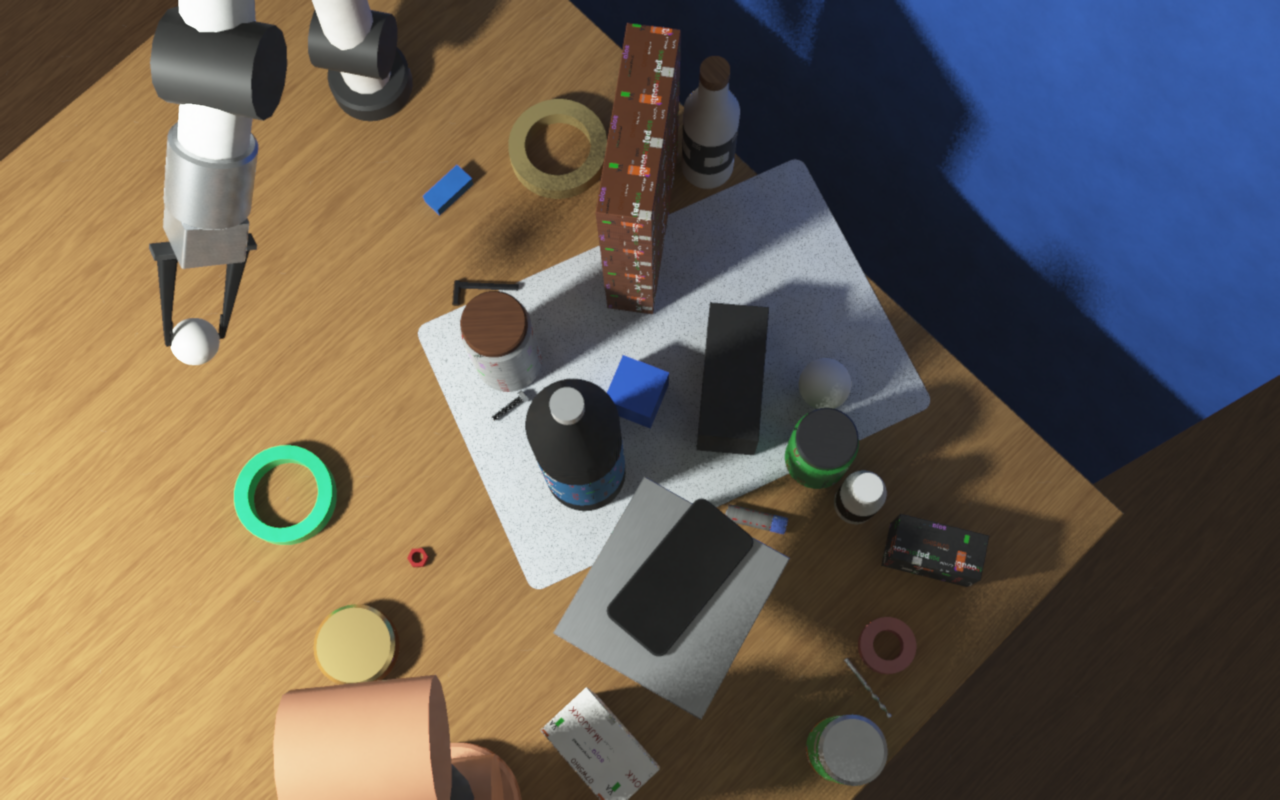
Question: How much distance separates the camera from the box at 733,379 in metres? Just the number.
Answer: 1.4

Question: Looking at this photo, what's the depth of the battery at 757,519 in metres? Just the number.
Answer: 1.5

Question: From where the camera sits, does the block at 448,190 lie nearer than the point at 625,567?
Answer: no

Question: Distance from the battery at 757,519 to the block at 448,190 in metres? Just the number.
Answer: 0.5

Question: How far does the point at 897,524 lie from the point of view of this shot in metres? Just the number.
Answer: 1.4

